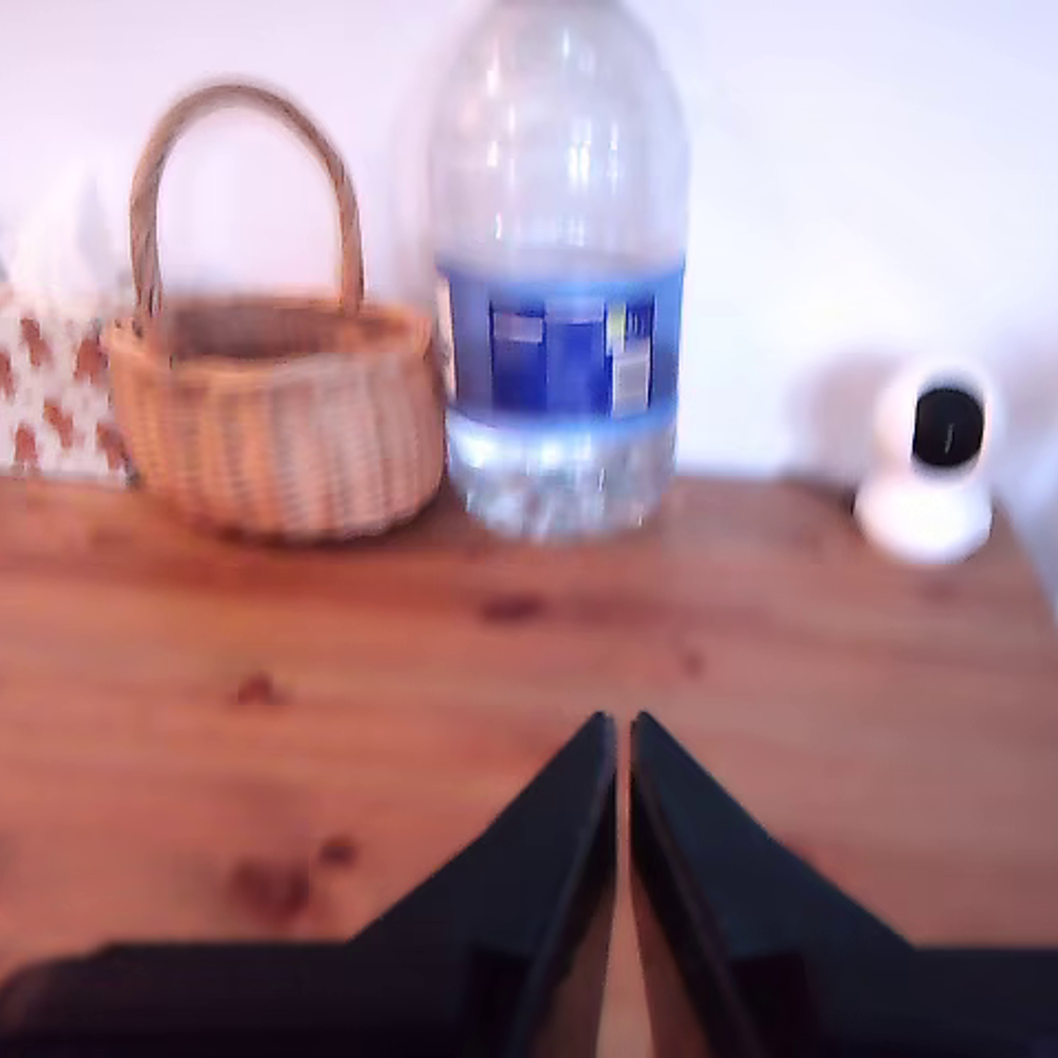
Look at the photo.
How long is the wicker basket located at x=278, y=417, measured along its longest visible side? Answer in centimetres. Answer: 29.9 centimetres.
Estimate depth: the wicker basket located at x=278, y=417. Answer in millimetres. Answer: 577 millimetres.
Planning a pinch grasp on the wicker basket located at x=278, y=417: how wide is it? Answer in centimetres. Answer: 16.7 centimetres.
